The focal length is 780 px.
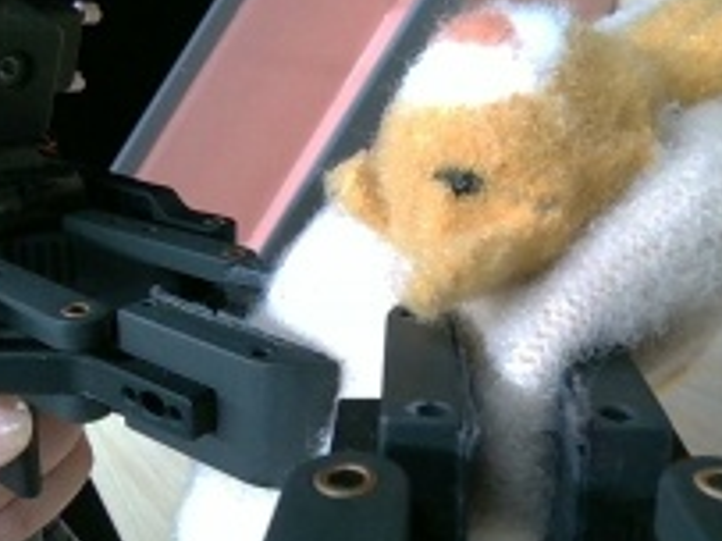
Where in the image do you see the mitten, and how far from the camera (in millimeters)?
[535,161], 83 millimeters

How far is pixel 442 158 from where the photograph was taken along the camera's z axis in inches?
3.40

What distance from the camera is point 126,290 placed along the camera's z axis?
0.611 ft

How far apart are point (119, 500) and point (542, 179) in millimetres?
443

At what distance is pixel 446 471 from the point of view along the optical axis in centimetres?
7.2

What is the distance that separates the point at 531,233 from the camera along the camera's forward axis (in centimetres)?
8.6

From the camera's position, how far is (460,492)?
0.072 meters

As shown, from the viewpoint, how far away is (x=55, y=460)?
7.78 inches

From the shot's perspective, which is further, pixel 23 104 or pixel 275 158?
pixel 275 158

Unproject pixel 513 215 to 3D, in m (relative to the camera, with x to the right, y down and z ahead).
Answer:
(0.017, -0.006, 0.086)

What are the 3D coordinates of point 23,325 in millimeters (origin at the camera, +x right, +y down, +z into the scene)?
(-60, 10, 141)

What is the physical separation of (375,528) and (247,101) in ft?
1.335

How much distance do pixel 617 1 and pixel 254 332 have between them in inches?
10.79

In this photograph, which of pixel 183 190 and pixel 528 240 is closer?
pixel 528 240

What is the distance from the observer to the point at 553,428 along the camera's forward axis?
8.6cm

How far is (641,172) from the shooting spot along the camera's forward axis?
0.088 metres

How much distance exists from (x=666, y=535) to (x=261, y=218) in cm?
41.3

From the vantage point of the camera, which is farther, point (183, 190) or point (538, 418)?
point (183, 190)
